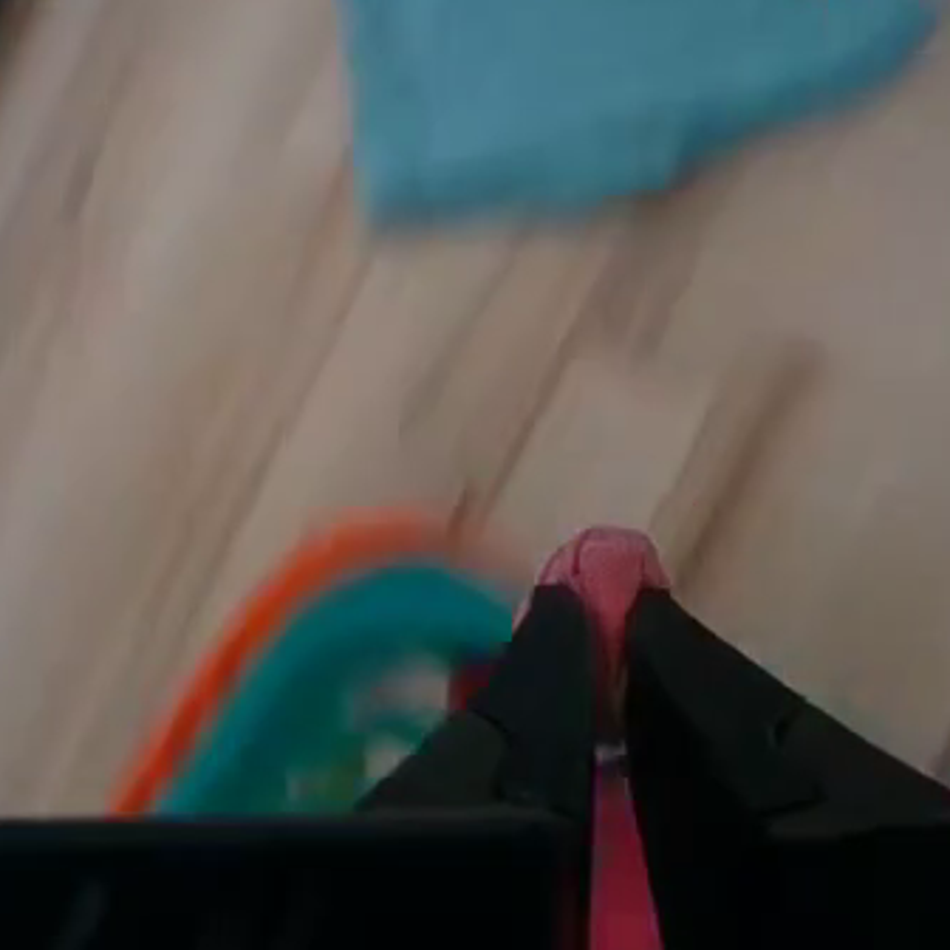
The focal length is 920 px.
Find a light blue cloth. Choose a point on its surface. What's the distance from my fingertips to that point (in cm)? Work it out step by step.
Where the fingertips would meet: at (602, 640), depth: about 11.0 cm
Light blue cloth: at (558, 77), depth: about 26.3 cm
Forward = object depth - fingertip depth = 26.3 - 11.0 = 15.3 cm
Right of the fingertips: about 0.2 cm
Down from the fingertips: about -13.5 cm
Total distance = sqrt(forward^2 + right^2 + down^2) = sqrt(15.3^2 + 0.2^2 + (-13.5)^2) = 20.4 cm
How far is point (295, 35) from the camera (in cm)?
29.9
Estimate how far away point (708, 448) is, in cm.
25.6
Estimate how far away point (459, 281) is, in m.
0.278
